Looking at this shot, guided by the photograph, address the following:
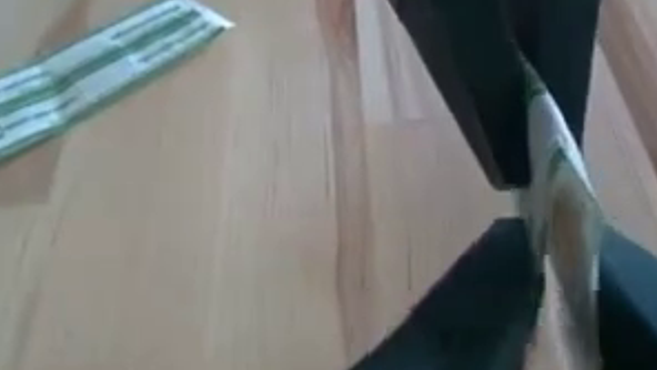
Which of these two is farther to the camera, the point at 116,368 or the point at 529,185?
the point at 116,368

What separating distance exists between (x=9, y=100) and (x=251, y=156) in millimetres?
88

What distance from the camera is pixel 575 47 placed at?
0.092 metres

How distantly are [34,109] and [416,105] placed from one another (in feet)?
0.409

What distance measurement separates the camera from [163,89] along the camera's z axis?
0.260 metres

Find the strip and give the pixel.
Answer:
(571, 255)

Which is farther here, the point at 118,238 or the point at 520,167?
the point at 118,238

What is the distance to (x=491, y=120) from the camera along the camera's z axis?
93 millimetres

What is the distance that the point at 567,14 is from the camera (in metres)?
0.092

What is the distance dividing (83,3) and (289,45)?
0.088 m

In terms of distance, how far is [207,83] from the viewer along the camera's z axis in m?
0.259

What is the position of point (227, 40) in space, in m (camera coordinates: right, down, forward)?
(-0.035, -0.053, 0.274)

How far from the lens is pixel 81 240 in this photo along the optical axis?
0.724ft

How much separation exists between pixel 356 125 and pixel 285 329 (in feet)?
0.242

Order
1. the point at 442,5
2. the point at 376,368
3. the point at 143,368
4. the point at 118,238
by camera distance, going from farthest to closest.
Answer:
the point at 118,238 > the point at 143,368 > the point at 442,5 > the point at 376,368

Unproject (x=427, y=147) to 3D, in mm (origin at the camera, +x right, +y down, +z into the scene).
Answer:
(31, -12, 226)

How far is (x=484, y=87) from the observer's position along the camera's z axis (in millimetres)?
93

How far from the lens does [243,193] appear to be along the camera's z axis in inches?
8.82
